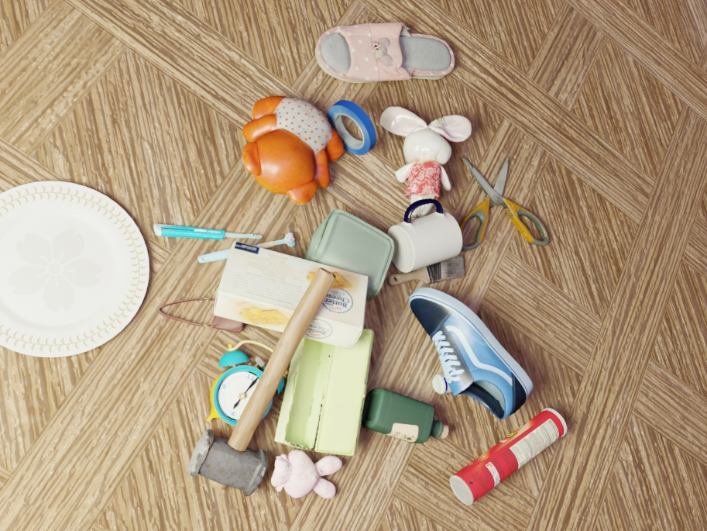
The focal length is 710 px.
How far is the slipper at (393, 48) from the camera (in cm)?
124.6
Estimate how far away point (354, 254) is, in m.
1.069
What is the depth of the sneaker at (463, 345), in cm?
110.1
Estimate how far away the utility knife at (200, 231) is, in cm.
105.5
